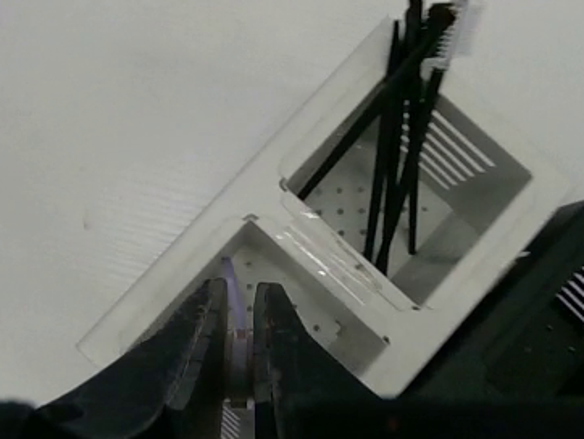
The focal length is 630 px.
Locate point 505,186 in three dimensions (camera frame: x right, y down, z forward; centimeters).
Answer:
(9.4, -1.5, 28.1)

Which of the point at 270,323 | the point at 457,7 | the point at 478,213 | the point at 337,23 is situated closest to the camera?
the point at 270,323

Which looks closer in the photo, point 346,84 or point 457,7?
point 457,7

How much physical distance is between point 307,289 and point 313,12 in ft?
0.69

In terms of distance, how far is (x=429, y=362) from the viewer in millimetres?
260

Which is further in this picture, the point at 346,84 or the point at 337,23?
the point at 337,23

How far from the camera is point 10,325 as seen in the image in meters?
0.37

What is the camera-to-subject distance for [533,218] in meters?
0.26

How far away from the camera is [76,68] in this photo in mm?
388

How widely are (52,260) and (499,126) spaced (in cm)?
26.1

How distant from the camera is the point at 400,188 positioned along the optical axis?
11.70 inches

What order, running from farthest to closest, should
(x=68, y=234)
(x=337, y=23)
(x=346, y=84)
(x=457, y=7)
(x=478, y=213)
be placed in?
(x=337, y=23)
(x=68, y=234)
(x=478, y=213)
(x=346, y=84)
(x=457, y=7)

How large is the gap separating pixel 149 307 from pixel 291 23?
9.04 inches

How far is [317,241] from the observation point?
0.832ft

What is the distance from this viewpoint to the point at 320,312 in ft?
0.92

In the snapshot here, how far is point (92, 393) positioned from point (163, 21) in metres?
0.35

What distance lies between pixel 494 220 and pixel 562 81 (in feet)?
0.64

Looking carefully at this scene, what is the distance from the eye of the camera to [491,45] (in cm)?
40.9

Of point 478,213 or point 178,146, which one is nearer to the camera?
point 478,213

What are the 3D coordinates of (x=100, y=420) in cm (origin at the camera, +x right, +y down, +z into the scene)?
(-2.1, 2.2, 6.9)

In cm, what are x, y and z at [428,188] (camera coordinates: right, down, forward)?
(7.8, -1.8, 36.4)

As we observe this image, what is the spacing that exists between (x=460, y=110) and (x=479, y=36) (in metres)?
0.17

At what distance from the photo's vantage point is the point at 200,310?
12.3cm
